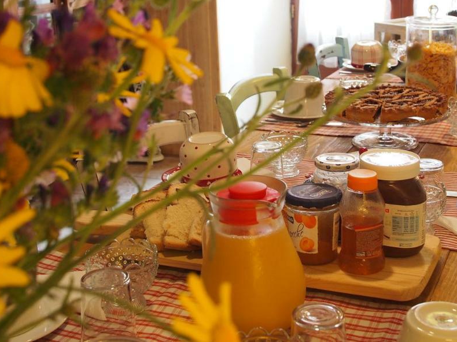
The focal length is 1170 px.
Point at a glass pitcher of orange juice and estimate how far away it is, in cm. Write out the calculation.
Position in the image: (253, 253)
Opposite edges: (239, 182), (266, 328)
Span in pixels = sqrt((266 - 239)^2 + (328 - 182)^2) = 148 px
Physical span: about 19.1 cm
Depth = focal length * physical span / span in pixels = 1170 * 19.1 / 148 = 151.0 cm
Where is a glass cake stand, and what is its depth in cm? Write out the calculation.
Position in the image: (389, 133)
Opposite edges: (353, 137), (446, 116)
Span in pixels = sqrt((446 - 353)^2 + (137 - 116)^2) = 95 px
Physical span: about 19.8 cm
Depth = focal length * physical span / span in pixels = 1170 * 19.8 / 95 = 243.9 cm
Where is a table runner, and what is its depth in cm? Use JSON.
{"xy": [432, 134], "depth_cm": 250.9}
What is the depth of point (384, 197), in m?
1.702
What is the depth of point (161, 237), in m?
1.775
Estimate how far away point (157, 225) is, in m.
1.797
